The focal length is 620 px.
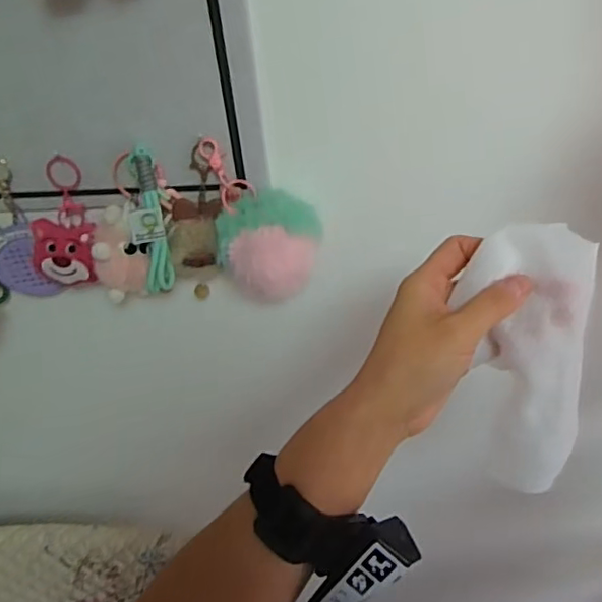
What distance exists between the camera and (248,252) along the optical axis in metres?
0.516

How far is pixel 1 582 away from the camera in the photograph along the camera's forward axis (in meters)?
0.781

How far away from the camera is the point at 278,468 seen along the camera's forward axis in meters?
0.360

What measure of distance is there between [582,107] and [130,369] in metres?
1.333

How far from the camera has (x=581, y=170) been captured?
548mm

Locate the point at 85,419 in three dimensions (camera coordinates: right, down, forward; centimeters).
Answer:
(-57.2, 31.5, 164.7)

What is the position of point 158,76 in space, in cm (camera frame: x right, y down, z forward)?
(-11.3, -17.7, 48.9)

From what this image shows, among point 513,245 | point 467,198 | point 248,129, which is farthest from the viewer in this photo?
point 467,198

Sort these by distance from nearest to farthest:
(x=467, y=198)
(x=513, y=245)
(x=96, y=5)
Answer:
(x=513, y=245) < (x=96, y=5) < (x=467, y=198)

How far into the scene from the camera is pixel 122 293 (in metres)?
0.568

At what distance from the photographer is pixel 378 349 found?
1.164 feet

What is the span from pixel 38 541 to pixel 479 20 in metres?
0.768

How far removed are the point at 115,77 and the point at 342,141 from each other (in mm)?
192

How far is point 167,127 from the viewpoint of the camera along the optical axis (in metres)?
0.513

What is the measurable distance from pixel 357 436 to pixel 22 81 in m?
0.386

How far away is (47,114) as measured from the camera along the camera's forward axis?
1.673 ft

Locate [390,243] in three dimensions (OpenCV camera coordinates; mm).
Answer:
(84, -54, 578)

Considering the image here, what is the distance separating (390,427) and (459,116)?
1.023ft

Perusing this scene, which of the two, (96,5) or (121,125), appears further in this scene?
(121,125)

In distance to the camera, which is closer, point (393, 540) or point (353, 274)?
point (393, 540)

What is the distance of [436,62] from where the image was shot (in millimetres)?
515

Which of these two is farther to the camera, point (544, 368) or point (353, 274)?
point (353, 274)

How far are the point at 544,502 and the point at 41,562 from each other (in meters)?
0.702
